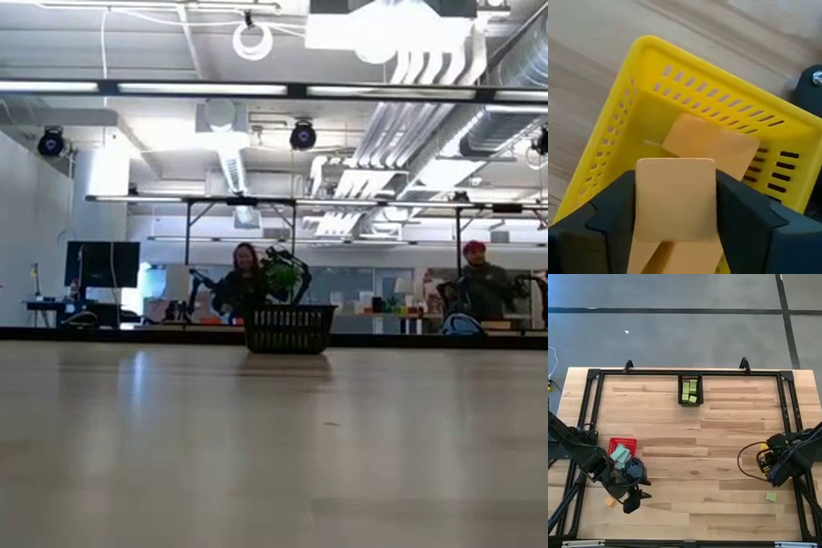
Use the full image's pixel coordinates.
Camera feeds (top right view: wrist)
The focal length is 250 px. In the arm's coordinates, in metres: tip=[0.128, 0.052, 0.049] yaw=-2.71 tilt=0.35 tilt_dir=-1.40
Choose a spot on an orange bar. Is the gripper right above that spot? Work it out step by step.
Orange bar: at (675, 199)
Going straight down, the gripper lands at: (675, 179)
Gap right in the image ≈ -0.004 m
Gap up in the image ≈ -0.004 m
Image right, in the arm's axes = (cos(yaw), sin(yaw)) = (cos(-2.71), sin(-2.71)) = (-0.908, -0.418)
Image up, in the arm's axes = (-sin(yaw), cos(yaw)) = (0.418, -0.908)
Move = gap right · image right + gap up · image up = -0.004 · (-0.908, -0.418) + (-0.004) · (0.418, -0.908) = (0.002, 0.005) m
Goal = tip + move = (0.128, 0.052) + (0.002, 0.005) = (0.130, 0.057) m
Distance to move = √(0.002² + 0.005²) = 0.005 m
Lined up (within 0.02 m)? 0.005 < 0.02, so yes
